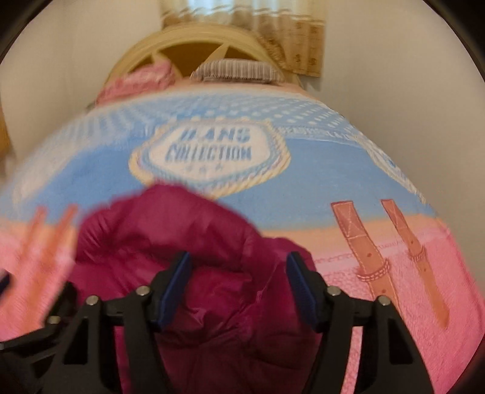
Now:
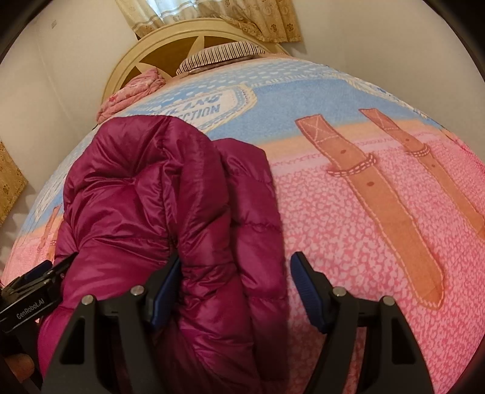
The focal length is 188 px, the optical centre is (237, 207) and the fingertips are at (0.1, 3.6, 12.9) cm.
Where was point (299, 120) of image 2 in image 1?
[335, 205]
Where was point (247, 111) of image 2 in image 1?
[283, 173]
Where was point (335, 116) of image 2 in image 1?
[363, 206]
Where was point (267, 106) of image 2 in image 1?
[302, 171]
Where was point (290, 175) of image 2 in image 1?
[331, 275]
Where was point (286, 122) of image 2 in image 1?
[323, 204]
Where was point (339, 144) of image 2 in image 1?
[366, 246]
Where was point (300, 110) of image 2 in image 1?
[334, 188]
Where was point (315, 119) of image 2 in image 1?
[347, 206]
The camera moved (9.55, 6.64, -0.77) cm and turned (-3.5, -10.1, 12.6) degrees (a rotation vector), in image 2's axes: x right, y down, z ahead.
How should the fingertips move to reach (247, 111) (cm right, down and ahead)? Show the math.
Same point in image 1: (283, 173)
Lens distortion: small
Corrected for the turn = (283, 173) rotated by (3.5, 10.1, -12.6) degrees = (310, 145)
Disparity in x = 310 − 247 = 63 px
Pixels from centre = 310 − 237 = 73 px
Depth = (focal length × move right − pixels from centre × move ahead) ÷ disparity = (188 × 9.55 − 73 × (-0.77)) ÷ 63 = (1795.4 − (-56.21)) ÷ 63 = 1851.61 ÷ 63 = 29.4 cm
Right of the camera ≈ 1.8 cm
Down from the camera ≈ -16.4 cm
Offset = (right, down, depth) − fingertips = (1.8, -16.4, 29.4) − (0.1, 3.6, 12.9) = (1.7, -20.0, 16.5) cm
Between the fingers? no
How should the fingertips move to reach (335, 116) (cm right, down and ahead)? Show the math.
Same point in image 1: (363, 206)
Lens distortion: too large to triangulate
Estimated depth ≈ 21.8 cm
Right of the camera ≈ 14.0 cm
Down from the camera ≈ -12.9 cm
Offset = (right, down, depth) − fingertips = (14.0, -12.9, 21.8) − (0.1, 3.6, 12.9) = (13.9, -16.5, 8.9) cm
Between the fingers? no
